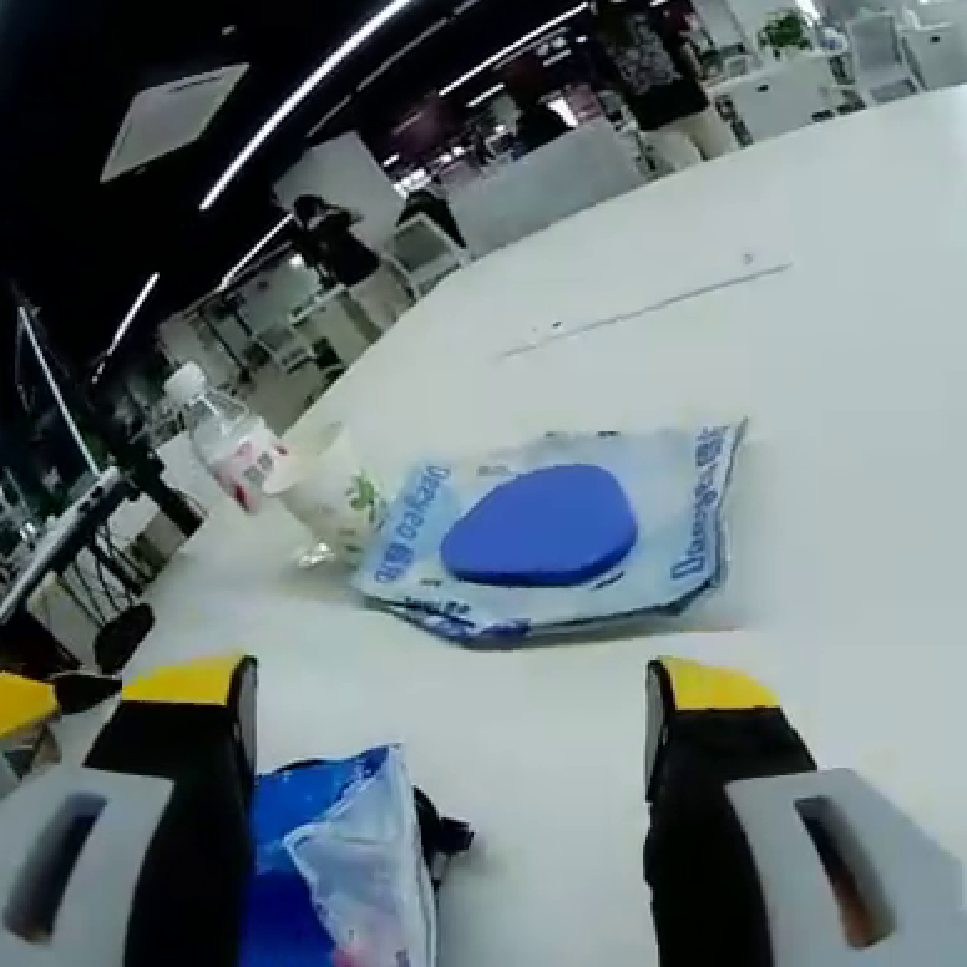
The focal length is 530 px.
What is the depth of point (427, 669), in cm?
23.3
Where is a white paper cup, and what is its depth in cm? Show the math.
Pixel: (317, 482)
Edges: (304, 524), (360, 461)
Apparent span = √((360 - 304)² + (524 - 461)²) = 84 px
True span ≈ 5.4 cm
Depth = focal length × true span / apparent span = 530 × 5.4 / 84 = 34.1 cm
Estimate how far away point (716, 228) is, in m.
0.479
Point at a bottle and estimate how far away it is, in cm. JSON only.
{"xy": [240, 449], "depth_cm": 35.3}
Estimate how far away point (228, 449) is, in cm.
35.0
